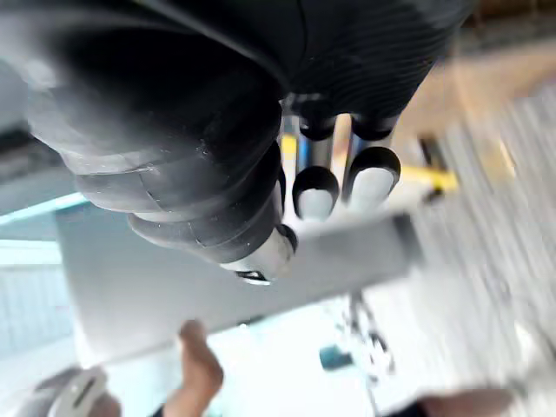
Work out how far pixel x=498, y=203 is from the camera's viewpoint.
83.1 cm.
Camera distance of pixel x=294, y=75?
6.7 cm.
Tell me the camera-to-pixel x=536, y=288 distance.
78.7 cm.
